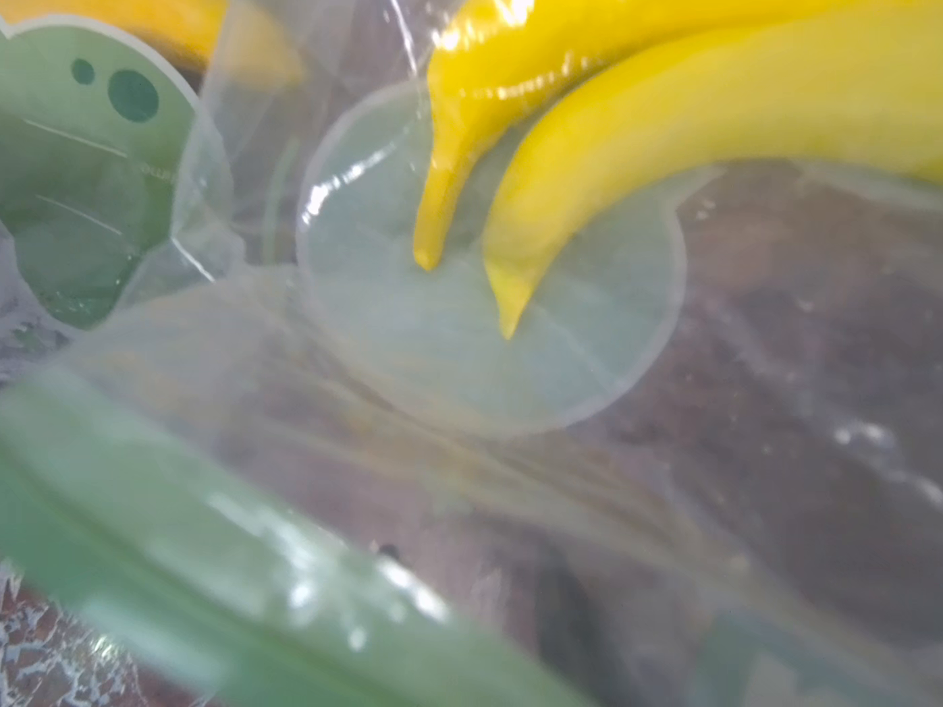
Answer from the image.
Q1. Measured only along the gripper's pointing direction, how far away from the fingertips is the bag at [716, 449] in centimeters? Answer in JSON.
A1. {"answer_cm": 3.0}

Q2. how much do i slide the jaws over and up or down so they're lined up on the bag at [716, 449]
Use centimeters. Answer in JSON. Use signs: + is right and up.
A2. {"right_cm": 6.6, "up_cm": 0.2}

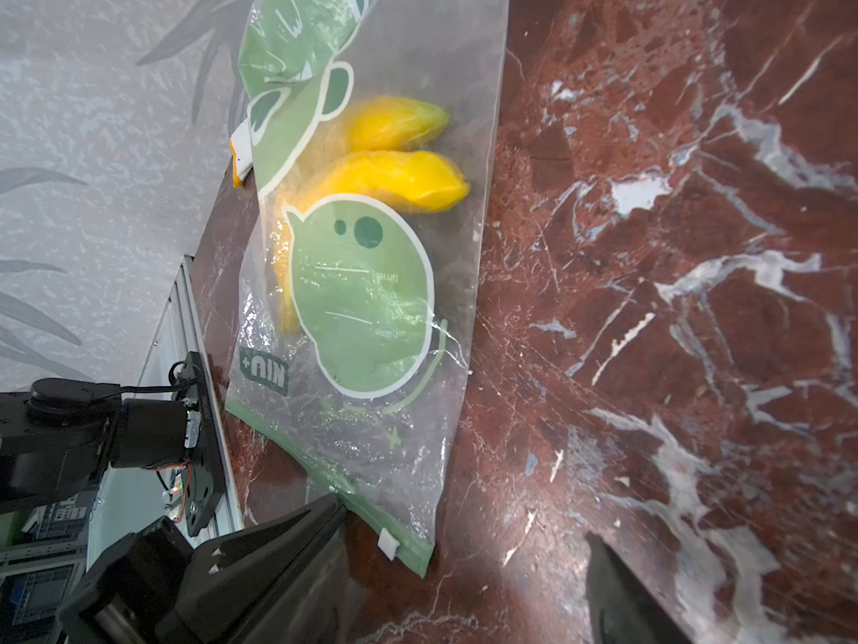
Q3. Measured only along the gripper's pointing direction, how far away from the fingertips is the bag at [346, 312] in centimeters? Answer in JSON.
A3. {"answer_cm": 13.6}

Q4. how much do i slide the jaws over and up or down so they're lined up on the bag
Use centimeters. Answer in JSON. Positive means right and up.
A4. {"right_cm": -6.8, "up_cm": 0.5}

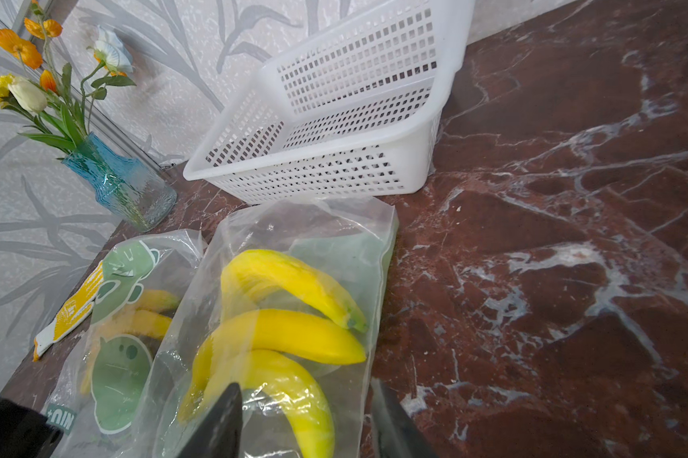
Q5. Measured only along the gripper's pointing direction, how far away from the fingertips is the yellow banana at [261, 272] in centimeters? Answer in JSON.
A5. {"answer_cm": 15.7}

Q6. how much do i slide the jaws over and up or down so they're lined up on the white slotted basket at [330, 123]
Use centimeters. Answer in JSON. Count right and up as positive.
A6. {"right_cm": 4.0, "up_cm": 4.8}

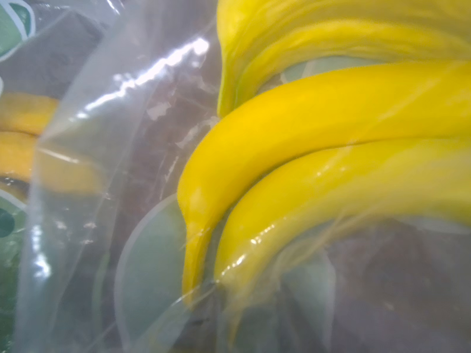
Q7. Measured only along the gripper's pointing direction, how far away from the fingertips is the banana at [444, 98] in centimeters? Answer in JSON.
A7. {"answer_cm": 1.1}

Q8. how much do i slide the jaws over and up or down so they're lined up on the banana at [444, 98]
Use centimeters. Answer in JSON. Count right and up as positive.
A8. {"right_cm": 6.8, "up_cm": 8.0}

